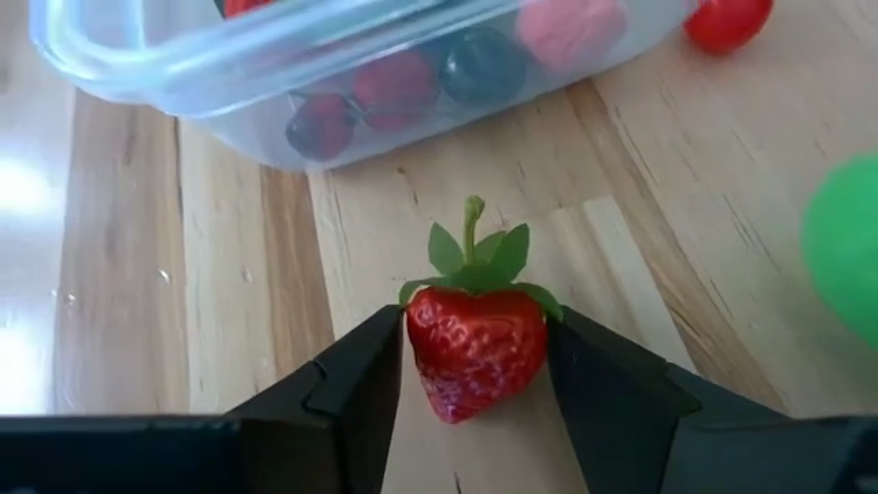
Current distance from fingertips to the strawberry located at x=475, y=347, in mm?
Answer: 14 mm.
